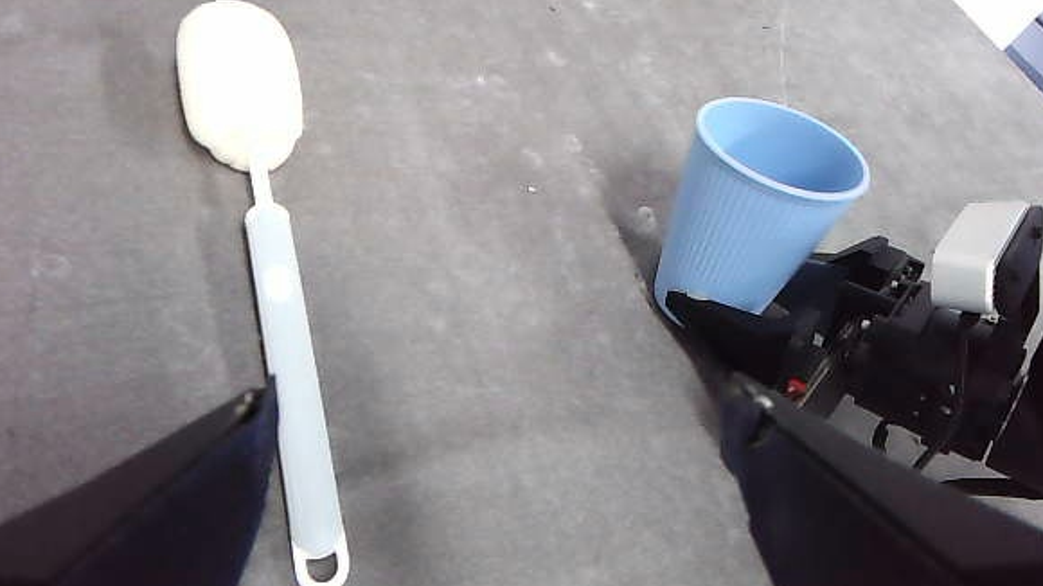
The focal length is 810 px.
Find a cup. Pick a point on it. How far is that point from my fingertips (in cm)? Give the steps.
Where the fingertips would meet: pixel (502, 405), depth ≈ 13.3 cm
Cup: pixel (795, 159), depth ≈ 41.0 cm
Ahead = object depth - fingertip depth = 41.0 - 13.3 = 27.7 cm
Right of the fingertips ≈ 14.7 cm
Down from the fingertips ≈ -6.8 cm
Distance = sqrt(ahead^2 + right^2 + down^2) = sqrt(27.7^2 + 14.7^2 + (-6.8)^2) = 32.1 cm
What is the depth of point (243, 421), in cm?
11.5
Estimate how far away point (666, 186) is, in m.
0.523
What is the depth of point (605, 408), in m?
0.393
